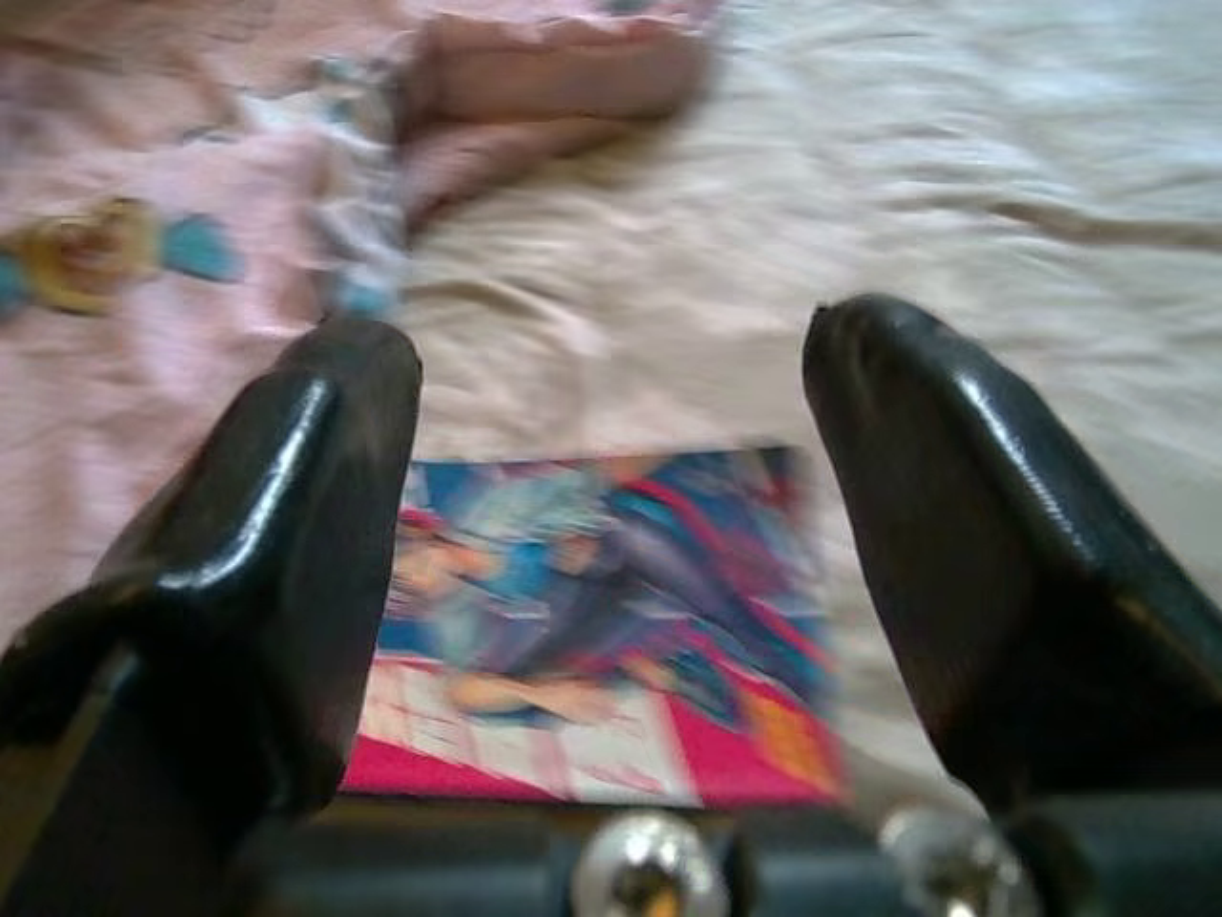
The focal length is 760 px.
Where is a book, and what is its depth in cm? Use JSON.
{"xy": [604, 629], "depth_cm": 30.7}
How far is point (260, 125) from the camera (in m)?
0.55
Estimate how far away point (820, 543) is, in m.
0.34
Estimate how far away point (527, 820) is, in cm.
4.7
